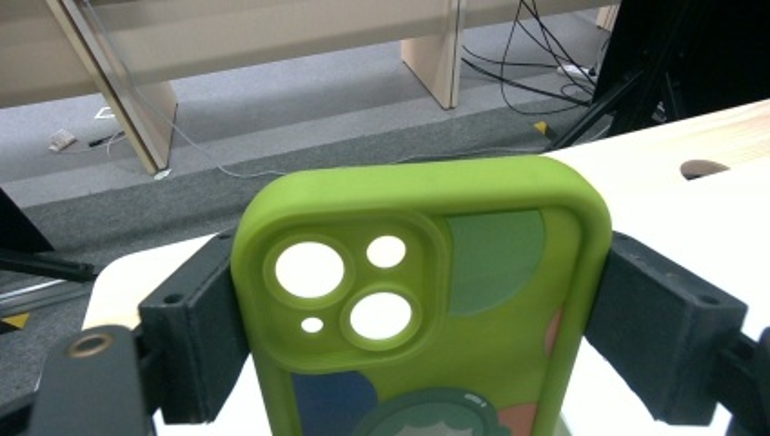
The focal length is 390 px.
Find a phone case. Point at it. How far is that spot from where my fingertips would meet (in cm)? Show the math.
Where the fingertips would meet: pixel (420, 241), depth ≈ 11.2 cm
Phone case: pixel (414, 267), depth ≈ 6.9 cm
Ahead = object depth − fingertip depth = 6.9 − 11.2 = -4.3 cm
Right of the fingertips ≈ -0.5 cm
Down from the fingertips ≈ 0.2 cm
Total distance = √(ahead² + right² + down²) = √((-4.3)² + (-0.5)² + 0.2²) = 4.3 cm
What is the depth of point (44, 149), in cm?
161.6
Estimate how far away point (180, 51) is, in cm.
124.4
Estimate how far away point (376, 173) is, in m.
0.068
